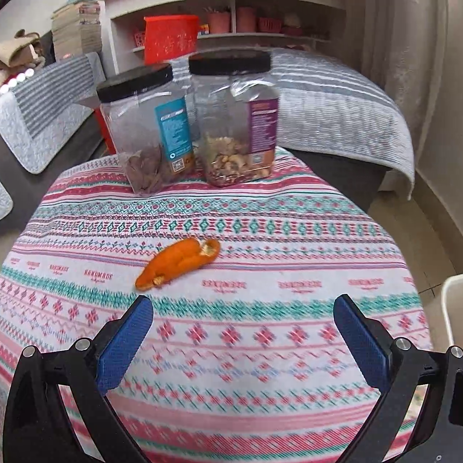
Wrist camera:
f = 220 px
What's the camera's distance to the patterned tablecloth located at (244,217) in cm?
24.5 cm

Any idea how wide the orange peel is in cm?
3.1 cm

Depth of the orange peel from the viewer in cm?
20.4 cm

